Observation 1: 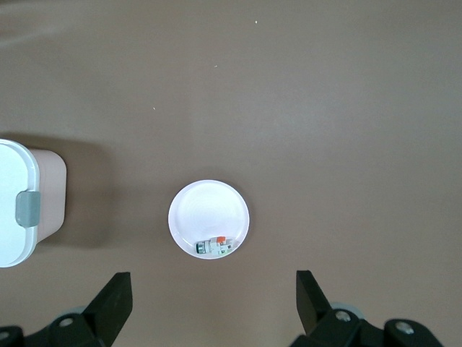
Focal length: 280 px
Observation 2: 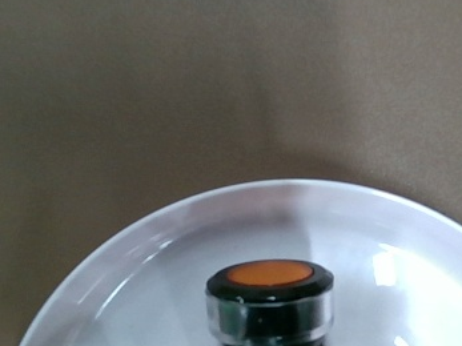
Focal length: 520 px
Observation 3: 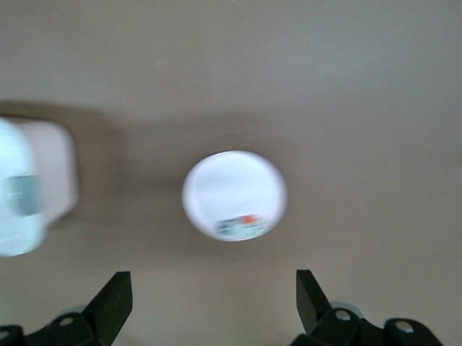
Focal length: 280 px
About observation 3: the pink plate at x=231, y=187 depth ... 54.0 centimeters
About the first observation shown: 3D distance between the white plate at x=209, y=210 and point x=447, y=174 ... 54.6 centimeters
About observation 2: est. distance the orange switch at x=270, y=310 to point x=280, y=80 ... 7.8 centimeters
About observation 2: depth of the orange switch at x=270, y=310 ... 11.3 centimeters
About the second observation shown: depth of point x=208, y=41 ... 16.5 centimeters
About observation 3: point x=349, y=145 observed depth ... 49.7 centimeters
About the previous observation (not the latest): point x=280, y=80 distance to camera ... 16.3 centimeters
